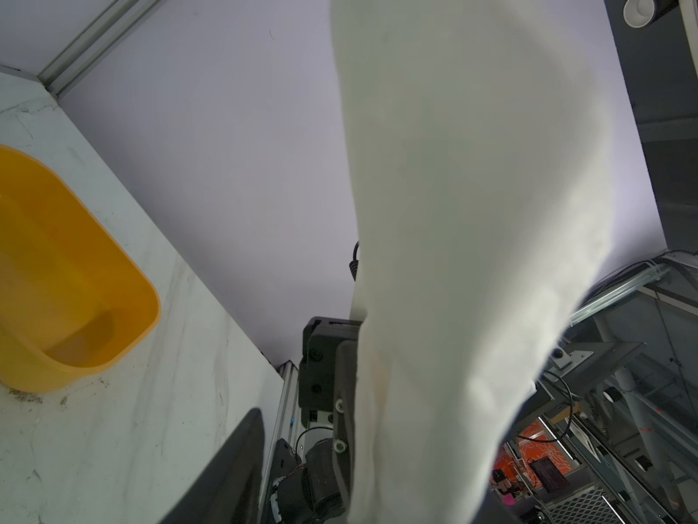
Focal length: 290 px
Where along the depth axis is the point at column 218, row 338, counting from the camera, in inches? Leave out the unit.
22.3
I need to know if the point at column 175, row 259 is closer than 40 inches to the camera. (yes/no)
yes
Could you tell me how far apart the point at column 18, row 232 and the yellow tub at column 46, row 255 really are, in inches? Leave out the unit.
1.4
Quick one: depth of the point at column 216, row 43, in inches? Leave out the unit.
21.7
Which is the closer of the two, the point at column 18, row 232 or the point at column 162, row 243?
point at column 18, row 232
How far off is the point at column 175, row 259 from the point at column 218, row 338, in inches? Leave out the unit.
6.7
